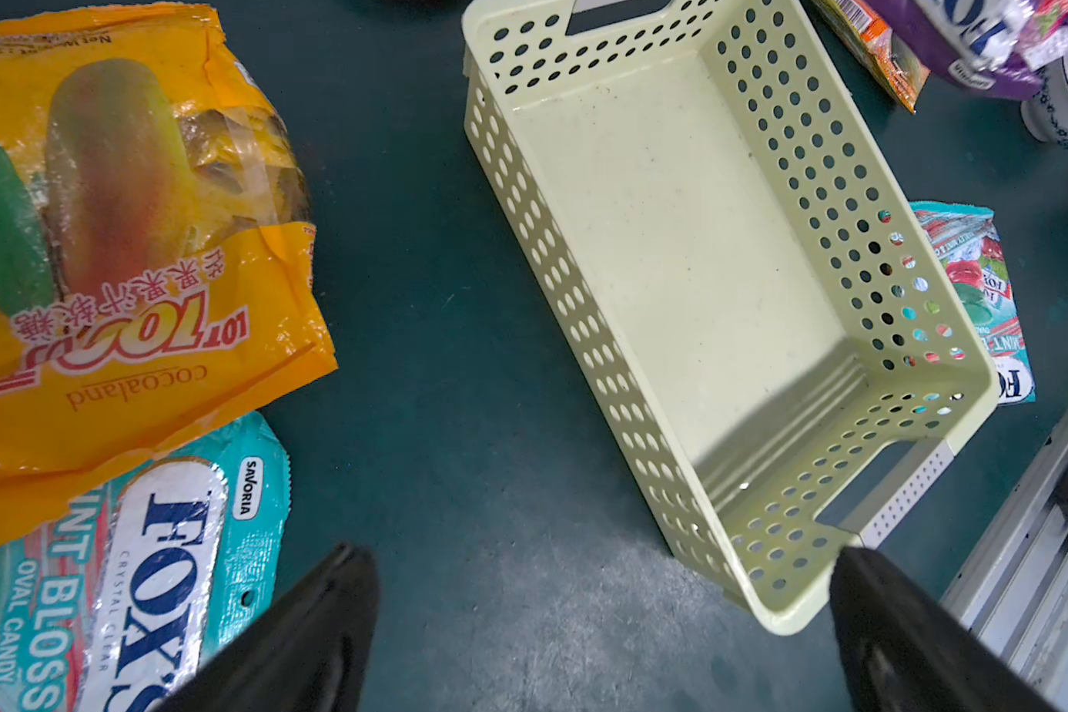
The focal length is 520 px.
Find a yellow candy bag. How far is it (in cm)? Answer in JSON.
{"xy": [98, 312], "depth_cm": 19.0}
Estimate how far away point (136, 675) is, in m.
0.186
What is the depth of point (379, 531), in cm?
24.0
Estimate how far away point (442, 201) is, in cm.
28.6
